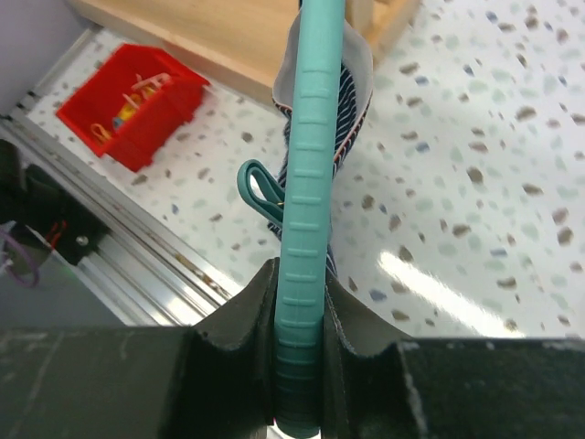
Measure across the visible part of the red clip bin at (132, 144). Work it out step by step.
Real size: about 13.0 cm
Edges: (100, 67), (169, 135)
Size in pixels = sqrt((169 - 100)^2 + (135 - 67)^2) = 97 px
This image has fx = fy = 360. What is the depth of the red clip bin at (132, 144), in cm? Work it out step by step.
Distance from the camera = focal length * real size / size in pixels = 360 * 13.0 / 97 = 48.2 cm
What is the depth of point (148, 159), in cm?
52.2
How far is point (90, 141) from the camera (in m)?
0.463
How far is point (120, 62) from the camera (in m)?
0.512
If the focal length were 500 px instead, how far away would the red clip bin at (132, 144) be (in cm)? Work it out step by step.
Distance from the camera = focal length * real size / size in pixels = 500 * 13.0 / 97 = 67.0 cm
